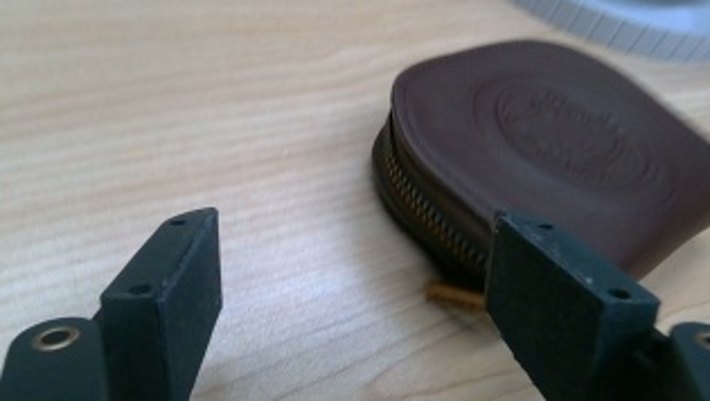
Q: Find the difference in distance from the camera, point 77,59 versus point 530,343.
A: That's about 7.9 cm.
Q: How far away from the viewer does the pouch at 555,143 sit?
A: The camera is 14.9 cm from the pouch at 555,143.
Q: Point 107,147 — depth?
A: It's about 14.6 cm away.
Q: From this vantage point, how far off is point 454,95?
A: Around 15.3 cm.
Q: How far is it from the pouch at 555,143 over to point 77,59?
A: roughly 16.2 cm
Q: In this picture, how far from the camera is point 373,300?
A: Approximately 13.6 cm.
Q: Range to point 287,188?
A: Roughly 15.3 cm from the viewpoint.
